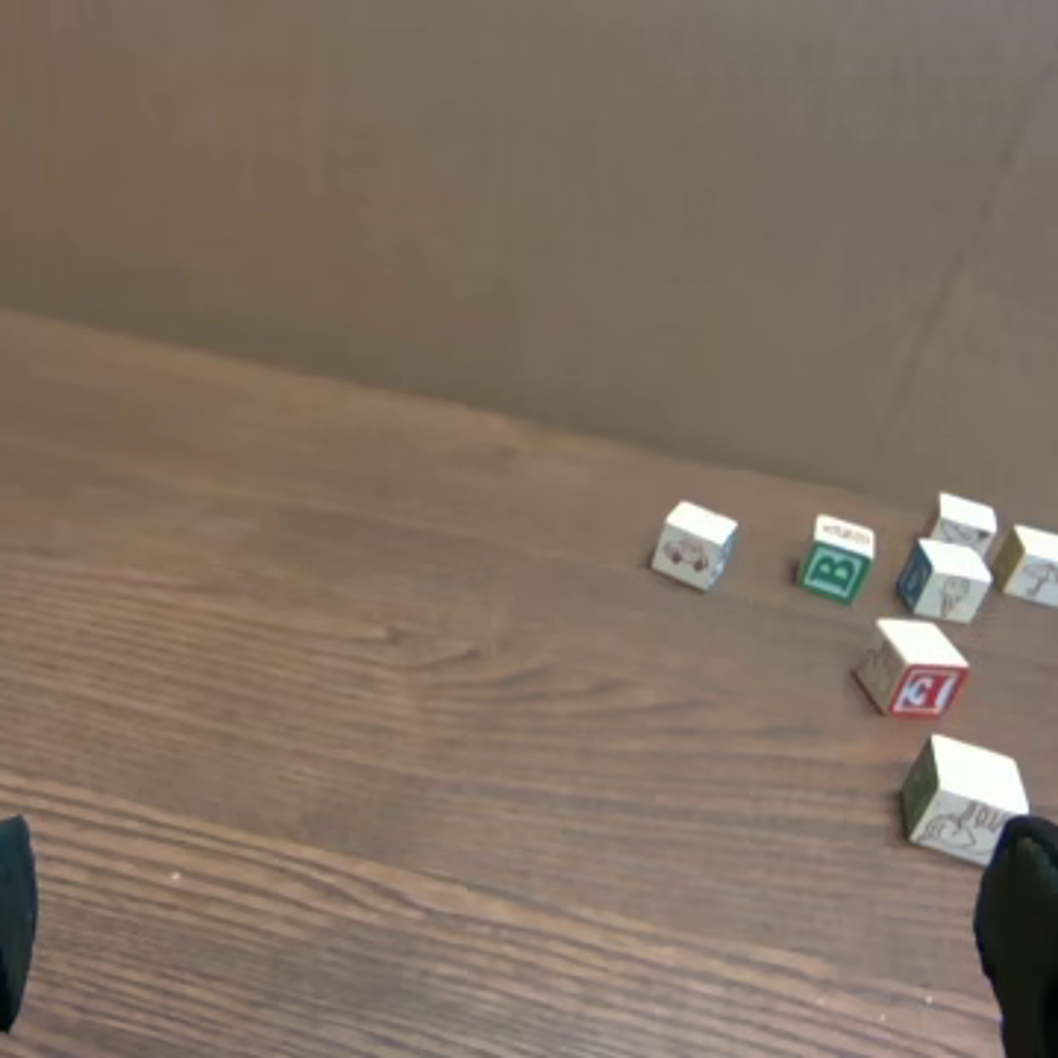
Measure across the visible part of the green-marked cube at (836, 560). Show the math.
Physical size ≈ 3.7 cm
Opposite edges: (825, 593), (850, 524)
Apparent size = √((850 − 825)² + (593 − 524)²) = 73 px
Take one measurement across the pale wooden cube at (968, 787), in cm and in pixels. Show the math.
Physical size ≈ 3.9 cm
Opposite edges: (947, 853), (981, 750)
Apparent size = √((981 − 947)² + (853 − 750)²) = 108 px
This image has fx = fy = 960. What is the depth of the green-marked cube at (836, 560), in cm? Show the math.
Distance = focal length × physical size ÷ apparent size = 960 × 3.7 ÷ 73 = 48.7 cm
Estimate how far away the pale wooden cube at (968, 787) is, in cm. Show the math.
Distance = focal length × physical size ÷ apparent size = 960 × 3.9 ÷ 108 = 34.7 cm
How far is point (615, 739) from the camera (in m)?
0.37
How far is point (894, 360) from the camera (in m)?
0.58
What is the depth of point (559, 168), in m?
0.57
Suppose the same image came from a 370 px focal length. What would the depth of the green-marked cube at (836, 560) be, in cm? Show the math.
Distance = focal length × physical size ÷ apparent size = 370 × 3.7 ÷ 73 = 18.8 cm
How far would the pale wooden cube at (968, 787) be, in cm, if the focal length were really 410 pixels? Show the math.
Distance = focal length × physical size ÷ apparent size = 410 × 3.9 ÷ 108 = 14.8 cm
